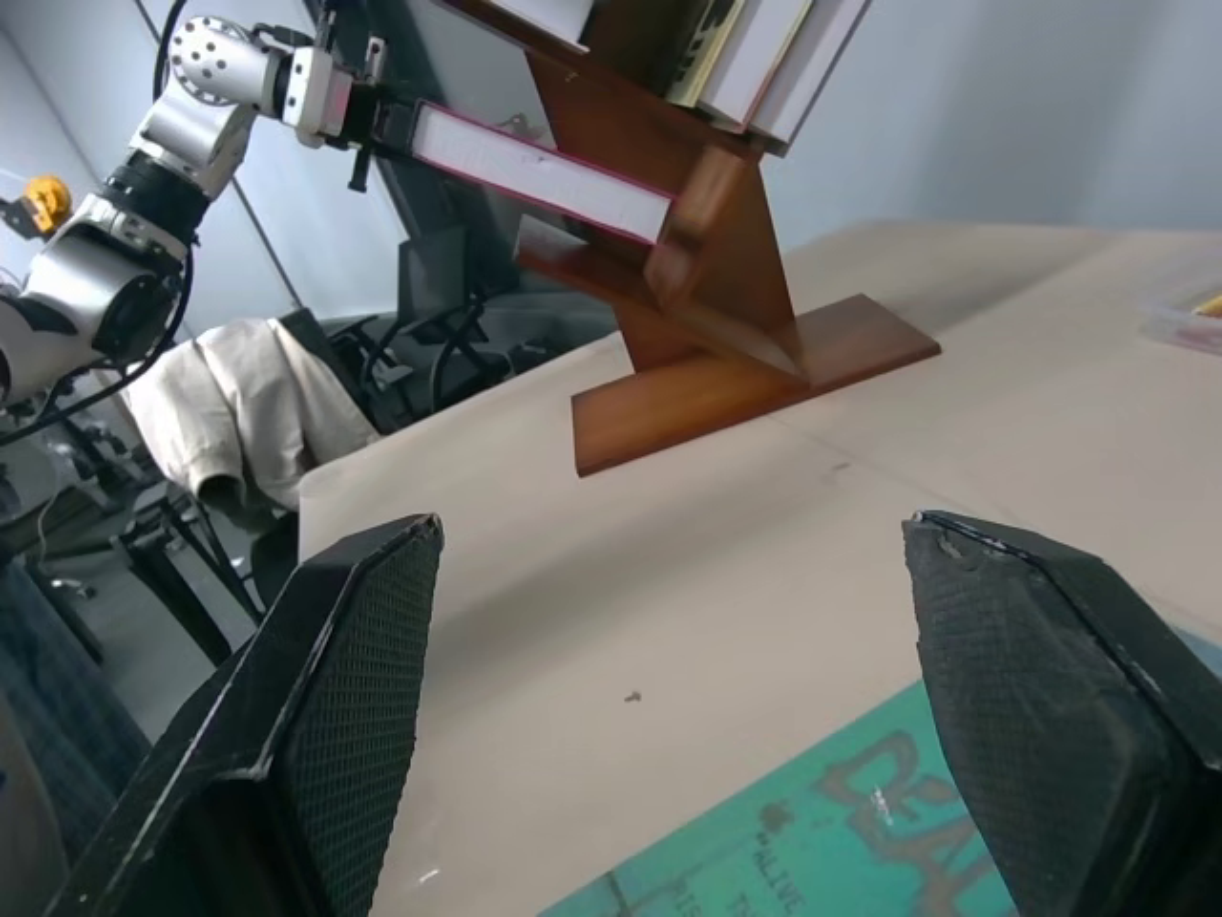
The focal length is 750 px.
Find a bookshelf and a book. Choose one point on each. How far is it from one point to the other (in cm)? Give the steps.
Bookshelf: pixel (753, 358), depth ≈ 55.6 cm
Book: pixel (464, 148), depth ≈ 41.7 cm
Gap across the image ≈ 21.3 cm
Depth gap = 55.6 - 41.7 = 13.9 cm
Straight-line distance = √(gap across the image² + depth gap²) = √(21.3² + 13.9²) = 25.4 cm
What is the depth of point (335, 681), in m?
0.067
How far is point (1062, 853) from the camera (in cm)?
6.7
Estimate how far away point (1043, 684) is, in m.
0.069
